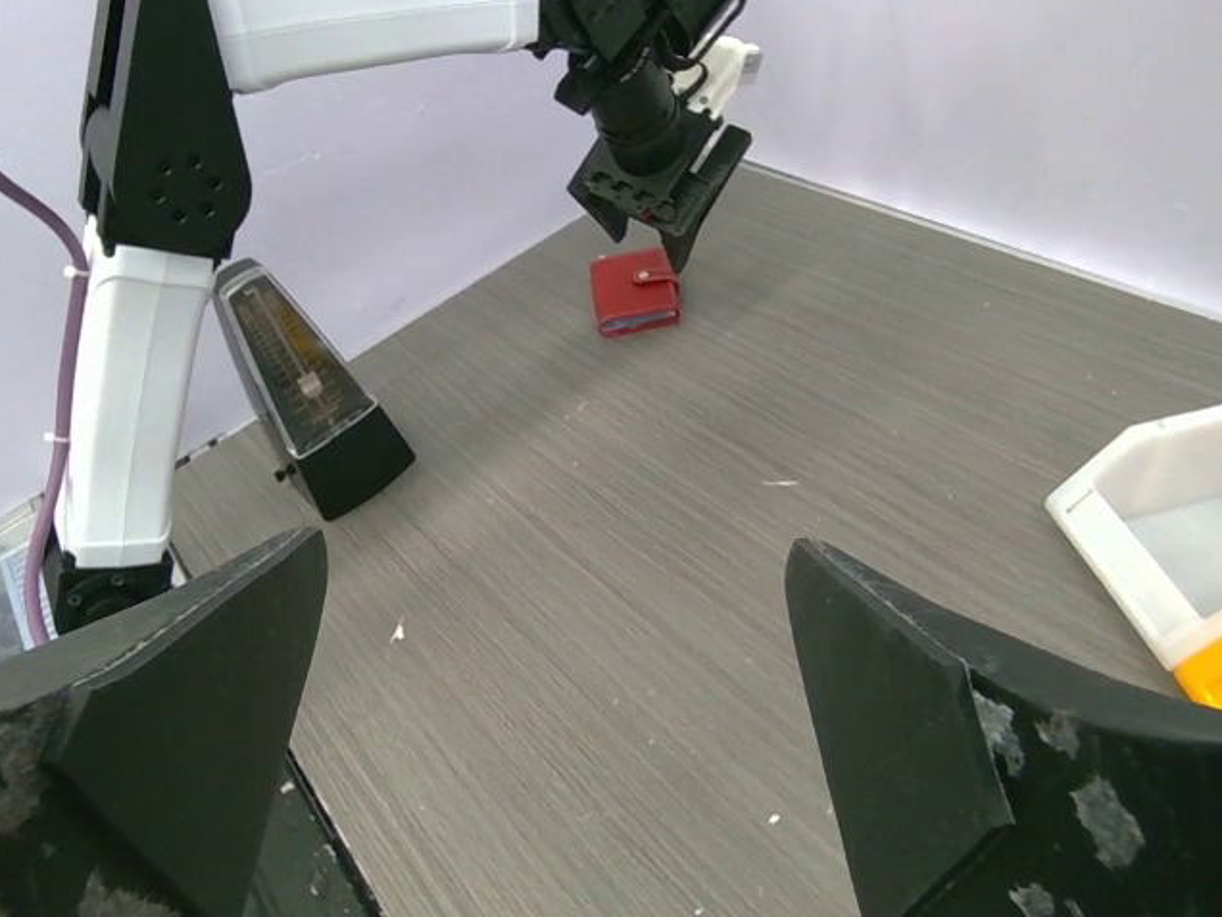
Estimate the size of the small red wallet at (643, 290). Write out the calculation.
Physical span ~ 7.8 cm
Edges: (595, 299), (678, 285)
Apparent span = sqrt((678 - 595)**2 + (299 - 285)**2) = 84 px
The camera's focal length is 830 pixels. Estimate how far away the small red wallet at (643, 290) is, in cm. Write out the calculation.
Depth = focal length * physical span / apparent span = 830 * 7.8 / 84 = 77.1 cm
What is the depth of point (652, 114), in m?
0.546
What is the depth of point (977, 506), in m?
0.552
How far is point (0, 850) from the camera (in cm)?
6.5
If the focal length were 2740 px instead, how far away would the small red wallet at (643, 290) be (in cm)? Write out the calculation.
Depth = focal length * physical span / apparent span = 2740 * 7.8 / 84 = 254.4 cm
